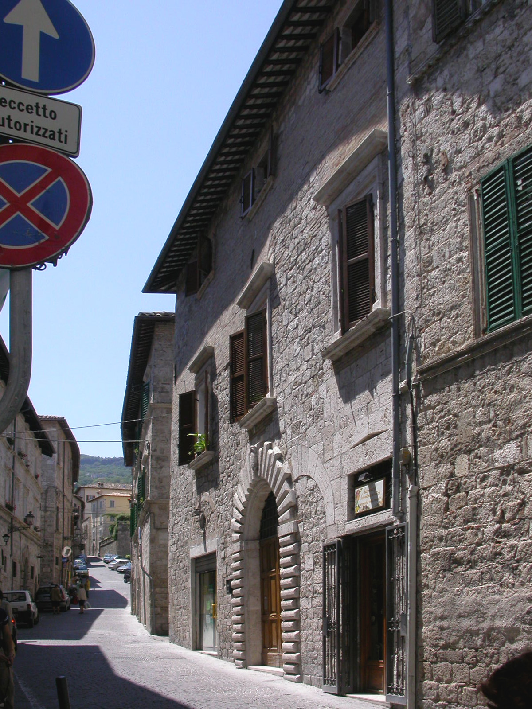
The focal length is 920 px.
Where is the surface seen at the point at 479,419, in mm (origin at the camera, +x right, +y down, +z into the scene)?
(1809, 550, 7797)

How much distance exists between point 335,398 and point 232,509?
16.8ft

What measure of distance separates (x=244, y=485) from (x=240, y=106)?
591cm

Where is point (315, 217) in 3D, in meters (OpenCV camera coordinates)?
(0.65, -1.80, 12.08)

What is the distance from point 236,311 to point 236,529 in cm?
379

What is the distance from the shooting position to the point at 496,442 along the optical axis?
7543mm

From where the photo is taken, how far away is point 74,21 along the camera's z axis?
411 centimetres

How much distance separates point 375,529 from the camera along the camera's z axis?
966cm

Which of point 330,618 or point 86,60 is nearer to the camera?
point 86,60

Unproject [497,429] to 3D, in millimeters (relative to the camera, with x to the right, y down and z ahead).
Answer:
(1897, 616, 7547)

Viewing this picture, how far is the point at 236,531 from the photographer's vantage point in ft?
48.8

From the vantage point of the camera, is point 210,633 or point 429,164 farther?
point 210,633

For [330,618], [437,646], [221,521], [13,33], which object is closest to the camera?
[13,33]

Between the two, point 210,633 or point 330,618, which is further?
point 210,633

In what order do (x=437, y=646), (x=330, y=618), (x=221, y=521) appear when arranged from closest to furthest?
(x=437, y=646), (x=330, y=618), (x=221, y=521)

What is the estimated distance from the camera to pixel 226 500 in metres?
15.9

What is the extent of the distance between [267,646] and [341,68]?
843 centimetres

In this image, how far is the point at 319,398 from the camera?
1156 cm

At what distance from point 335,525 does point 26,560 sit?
32.9 metres

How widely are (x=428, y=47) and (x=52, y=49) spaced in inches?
240

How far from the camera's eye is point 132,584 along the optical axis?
40875mm

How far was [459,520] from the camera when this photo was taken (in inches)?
312

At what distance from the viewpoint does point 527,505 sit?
709 cm
